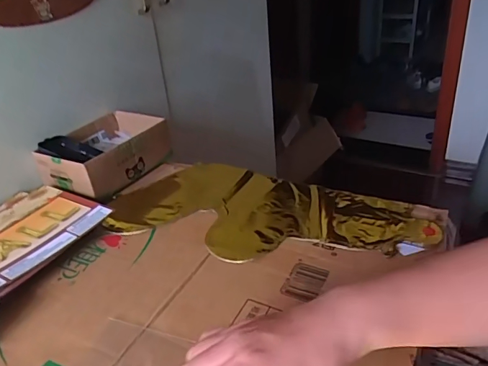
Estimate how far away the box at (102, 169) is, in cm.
72.5
